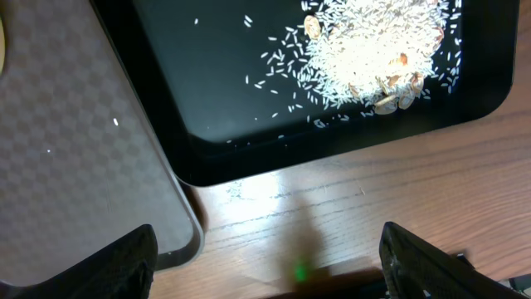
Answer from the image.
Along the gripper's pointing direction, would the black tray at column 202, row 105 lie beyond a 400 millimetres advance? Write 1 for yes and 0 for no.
0
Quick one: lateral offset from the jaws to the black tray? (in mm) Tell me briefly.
57 millimetres to the left or so.
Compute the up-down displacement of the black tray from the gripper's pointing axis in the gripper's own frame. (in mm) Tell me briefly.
5 millimetres up relative to the gripper axis.
